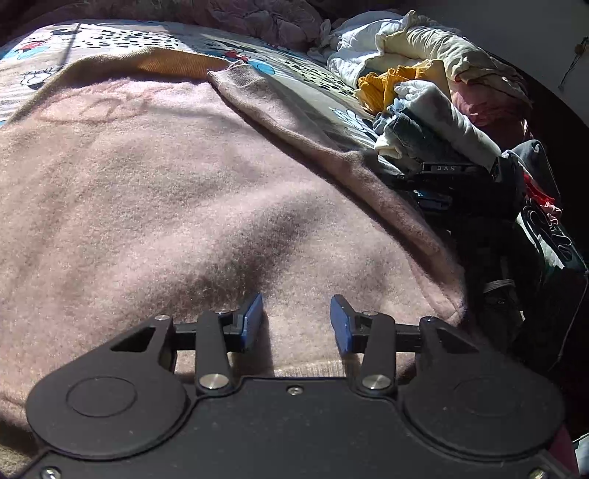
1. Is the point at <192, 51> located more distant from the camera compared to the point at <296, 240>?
Yes
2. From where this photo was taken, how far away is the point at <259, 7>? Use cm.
103.1 cm
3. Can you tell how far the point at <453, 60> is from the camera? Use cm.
55.2 cm
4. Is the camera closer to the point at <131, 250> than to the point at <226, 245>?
Yes
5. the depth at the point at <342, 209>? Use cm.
24.7 cm
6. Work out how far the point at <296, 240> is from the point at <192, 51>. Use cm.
59.1 cm
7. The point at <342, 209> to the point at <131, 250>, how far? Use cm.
17.8 cm
